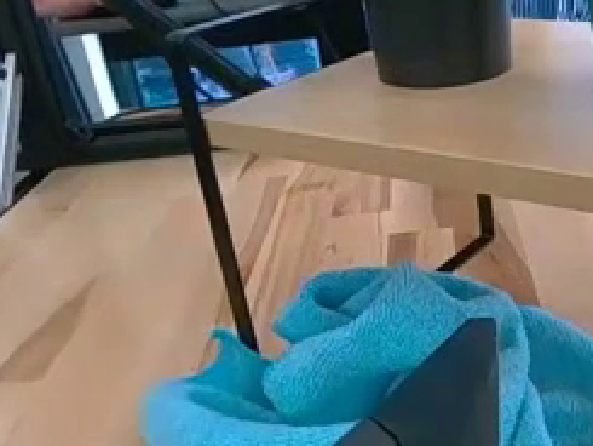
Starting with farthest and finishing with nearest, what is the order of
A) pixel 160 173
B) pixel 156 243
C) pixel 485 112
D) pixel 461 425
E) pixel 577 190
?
1. pixel 160 173
2. pixel 156 243
3. pixel 485 112
4. pixel 577 190
5. pixel 461 425

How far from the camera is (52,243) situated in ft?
2.079

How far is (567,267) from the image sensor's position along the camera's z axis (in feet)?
1.546

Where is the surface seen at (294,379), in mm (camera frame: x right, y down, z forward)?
(1, 63, 325)

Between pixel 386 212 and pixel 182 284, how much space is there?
6.24 inches

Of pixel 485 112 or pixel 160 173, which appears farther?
pixel 160 173

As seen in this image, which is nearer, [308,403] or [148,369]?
[308,403]

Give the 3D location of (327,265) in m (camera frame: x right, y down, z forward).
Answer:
(0.023, 0.028, 0.531)

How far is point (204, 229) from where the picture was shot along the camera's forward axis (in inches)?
23.93

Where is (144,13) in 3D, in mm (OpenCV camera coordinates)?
(-130, -187, 749)

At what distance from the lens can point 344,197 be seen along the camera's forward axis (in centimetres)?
62.9

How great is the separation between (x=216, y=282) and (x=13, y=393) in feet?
0.422

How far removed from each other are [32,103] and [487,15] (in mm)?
573

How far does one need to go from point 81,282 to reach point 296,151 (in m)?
0.297

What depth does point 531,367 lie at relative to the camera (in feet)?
1.189

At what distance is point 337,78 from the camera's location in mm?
370

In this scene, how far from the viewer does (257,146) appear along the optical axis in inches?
12.70

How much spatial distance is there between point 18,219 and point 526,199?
21.24 inches

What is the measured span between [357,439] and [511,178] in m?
0.184

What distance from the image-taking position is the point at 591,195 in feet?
0.724

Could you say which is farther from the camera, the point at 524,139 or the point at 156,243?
the point at 156,243

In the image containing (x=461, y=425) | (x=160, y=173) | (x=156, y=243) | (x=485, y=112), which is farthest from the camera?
(x=160, y=173)

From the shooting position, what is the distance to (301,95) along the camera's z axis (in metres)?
0.352
